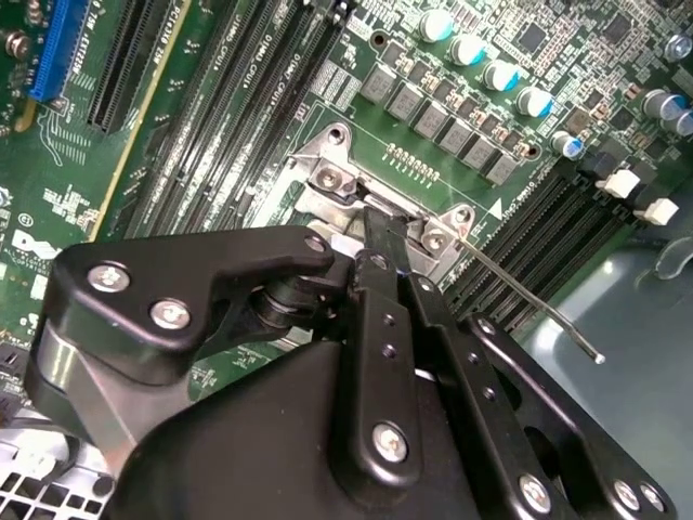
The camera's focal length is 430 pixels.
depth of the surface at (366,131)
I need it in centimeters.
It's 14.6 cm away.

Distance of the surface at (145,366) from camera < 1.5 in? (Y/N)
N.

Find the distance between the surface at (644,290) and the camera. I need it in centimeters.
15.9 cm, roughly.

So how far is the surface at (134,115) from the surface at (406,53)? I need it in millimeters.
About 91 mm.

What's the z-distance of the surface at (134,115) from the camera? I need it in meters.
Roughly 0.141 m.

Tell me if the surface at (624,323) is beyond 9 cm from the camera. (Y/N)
Y.

